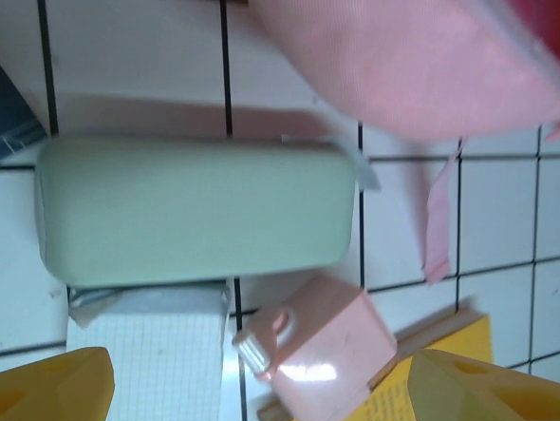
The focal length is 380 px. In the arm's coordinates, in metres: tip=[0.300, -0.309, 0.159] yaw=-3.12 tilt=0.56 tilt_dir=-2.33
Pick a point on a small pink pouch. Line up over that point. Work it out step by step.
Small pink pouch: at (319, 356)
Where the gripper would land: (174, 281)
Offset right in the picture ≈ 0.078 m
Offset up in the picture ≈ -0.046 m
Picture right, in the arm's axes = (cos(yaw), sin(yaw)) = (cos(-3.12), sin(-3.12)) = (-1.000, -0.022)
Picture up, in the arm's axes = (-sin(yaw), cos(yaw)) = (0.022, -1.000)
Move = offset right × picture right + offset up × picture up = 0.078 × (-1.000, -0.022) + (-0.046) × (0.022, -1.000) = (-0.079, 0.044) m
Target = tip + move = (0.300, -0.309) + (-0.079, 0.044) = (0.221, -0.265) m
Length of the move = √((-0.079)² + 0.044²) = 0.090 m
Lined up already (within 0.02 m)? 0.090 ≥ 0.02, so no
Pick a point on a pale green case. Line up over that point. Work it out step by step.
Pale green case: at (196, 209)
Where the gripper would land: (174, 281)
Offset right in the picture ≈ 0.010 m
Offset up in the picture ≈ 0.037 m
Picture right, in the arm's axes = (cos(yaw), sin(yaw)) = (cos(-3.12), sin(-3.12)) = (-1.000, -0.022)
Picture up, in the arm's axes = (-sin(yaw), cos(yaw)) = (0.022, -1.000)
Move = offset right × picture right + offset up × picture up = 0.010 × (-1.000, -0.022) + 0.037 × (0.022, -1.000) = (-0.009, -0.037) m
Target = tip + move = (0.300, -0.309) + (-0.009, -0.037) = (0.291, -0.346) m
Length of the move = √((-0.009)² + (-0.037)²) = 0.038 m
Lined up already (within 0.02 m)? 0.038 ≥ 0.02, so no
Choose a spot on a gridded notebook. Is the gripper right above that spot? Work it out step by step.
Gridded notebook: at (143, 380)
Where the gripper would land: (174, 281)
Offset right in the picture ≈ -0.012 m
Offset up in the picture ≈ -0.068 m
Picture right, in the arm's axes = (cos(yaw), sin(yaw)) = (cos(-3.12), sin(-3.12)) = (-1.000, -0.022)
Picture up, in the arm's axes = (-sin(yaw), cos(yaw)) = (0.022, -1.000)
Move = offset right × picture right + offset up × picture up = -0.012 × (-1.000, -0.022) + (-0.068) × (0.022, -1.000) = (0.011, 0.068) m
Target = tip + move = (0.300, -0.309) + (0.011, 0.068) = (0.311, -0.241) m
Length of the move = √(0.011² + 0.068²) = 0.069 m
Lined up (within 0.02 m)? 0.069 ≥ 0.02, so no
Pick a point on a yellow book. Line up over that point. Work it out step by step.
Yellow book: at (381, 419)
Where the gripper would land: (174, 281)
Offset right in the picture ≈ 0.157 m
Offset up in the picture ≈ -0.123 m
Picture right, in the arm's axes = (cos(yaw), sin(yaw)) = (cos(-3.12), sin(-3.12)) = (-1.000, -0.022)
Picture up, in the arm's axes = (-sin(yaw), cos(yaw)) = (0.022, -1.000)
Move = offset right × picture right + offset up × picture up = 0.157 × (-1.000, -0.022) + (-0.123) × (0.022, -1.000) = (-0.160, 0.120) m
Target = tip + move = (0.300, -0.309) + (-0.160, 0.120) = (0.140, -0.189) m
Length of the move = √((-0.160)² + 0.120²) = 0.200 m
Lined up already (within 0.02 m)? 0.200 ≥ 0.02, so no
